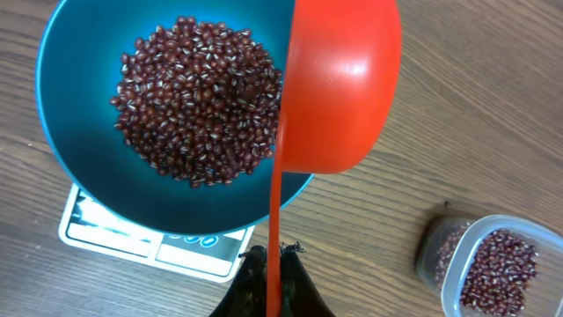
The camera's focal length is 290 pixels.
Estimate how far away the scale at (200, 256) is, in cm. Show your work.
Actual span ≈ 14.9 cm
Opposite edges: (63, 213), (237, 255)
Span in the image = √((237 − 63)² + (255 − 213)²) = 179 px
Distance = focal length × actual span ÷ span in the image = 290 × 14.9 ÷ 179 = 24.1 cm
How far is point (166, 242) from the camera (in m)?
0.248
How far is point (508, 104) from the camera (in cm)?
34.1
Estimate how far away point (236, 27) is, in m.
0.214
